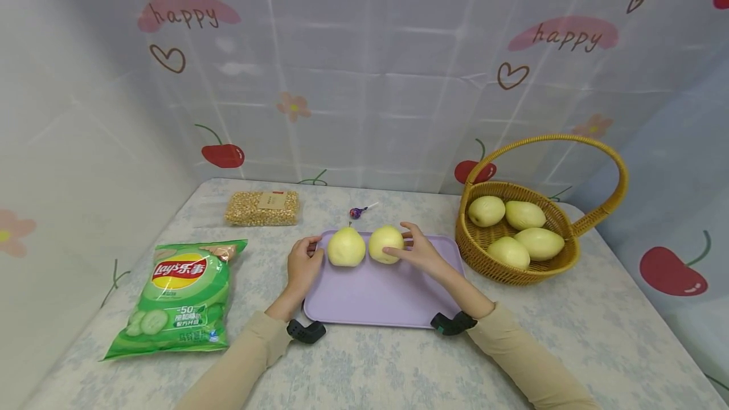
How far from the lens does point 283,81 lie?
20.58 inches

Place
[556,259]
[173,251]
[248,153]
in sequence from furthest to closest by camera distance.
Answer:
[248,153]
[556,259]
[173,251]

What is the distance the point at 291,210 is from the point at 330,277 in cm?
19.2

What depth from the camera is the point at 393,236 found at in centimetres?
53.5

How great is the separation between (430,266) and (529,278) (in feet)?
0.628

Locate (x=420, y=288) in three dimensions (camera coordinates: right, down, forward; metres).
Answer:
(0.108, 0.174, 0.509)

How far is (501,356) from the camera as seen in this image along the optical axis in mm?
396

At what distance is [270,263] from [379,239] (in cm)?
22.7

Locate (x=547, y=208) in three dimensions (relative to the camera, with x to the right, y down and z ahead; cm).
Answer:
(41.8, 0.9, 61.2)

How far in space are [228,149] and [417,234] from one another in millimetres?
510

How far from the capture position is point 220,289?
45.6 cm

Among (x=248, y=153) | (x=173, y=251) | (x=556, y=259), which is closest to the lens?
(x=173, y=251)

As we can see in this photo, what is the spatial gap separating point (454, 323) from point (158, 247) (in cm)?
56.4

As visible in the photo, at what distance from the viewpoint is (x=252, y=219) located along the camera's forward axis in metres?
0.610

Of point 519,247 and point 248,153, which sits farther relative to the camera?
point 248,153

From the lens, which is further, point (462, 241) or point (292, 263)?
point (462, 241)

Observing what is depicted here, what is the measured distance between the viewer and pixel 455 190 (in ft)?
2.336

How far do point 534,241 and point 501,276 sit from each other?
0.101 m

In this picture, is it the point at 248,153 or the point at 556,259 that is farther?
the point at 248,153

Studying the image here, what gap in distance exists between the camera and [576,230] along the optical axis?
52.9 cm

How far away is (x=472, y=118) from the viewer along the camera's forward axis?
1.839 feet

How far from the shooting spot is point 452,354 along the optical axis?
43.7cm

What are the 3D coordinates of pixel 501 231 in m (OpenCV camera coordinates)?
(0.324, 0.068, 0.633)
